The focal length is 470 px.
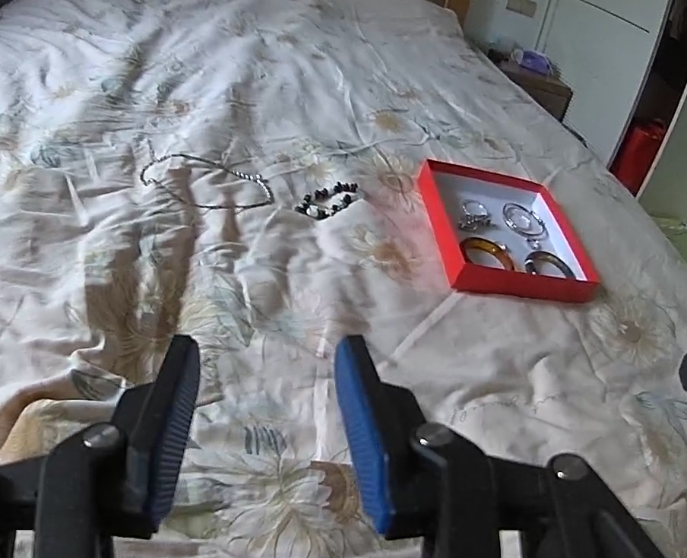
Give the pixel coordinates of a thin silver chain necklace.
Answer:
(208, 179)

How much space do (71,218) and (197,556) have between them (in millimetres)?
361

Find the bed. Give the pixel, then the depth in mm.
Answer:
(46, 246), 388 mm

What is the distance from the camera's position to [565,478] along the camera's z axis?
69 millimetres

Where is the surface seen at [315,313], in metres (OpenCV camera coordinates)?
(-0.026, 0.032, 0.434)

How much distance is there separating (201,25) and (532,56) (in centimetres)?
157.6

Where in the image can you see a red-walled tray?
[437,217]

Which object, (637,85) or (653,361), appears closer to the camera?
(653,361)

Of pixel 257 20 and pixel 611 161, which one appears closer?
pixel 257 20

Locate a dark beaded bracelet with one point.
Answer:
(330, 199)

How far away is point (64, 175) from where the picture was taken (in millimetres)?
457

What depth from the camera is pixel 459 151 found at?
751 millimetres

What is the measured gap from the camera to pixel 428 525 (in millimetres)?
66

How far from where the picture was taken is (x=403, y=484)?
72 millimetres

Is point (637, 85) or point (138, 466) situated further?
point (637, 85)

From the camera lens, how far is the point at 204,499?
265 millimetres

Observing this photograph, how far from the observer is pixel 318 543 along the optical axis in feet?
0.87

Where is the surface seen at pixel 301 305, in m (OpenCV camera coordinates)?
(-0.040, 0.025, 0.443)

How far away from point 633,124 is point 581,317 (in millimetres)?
1568

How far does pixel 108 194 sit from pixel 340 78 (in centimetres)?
58.9

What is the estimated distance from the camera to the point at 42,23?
35.92 inches
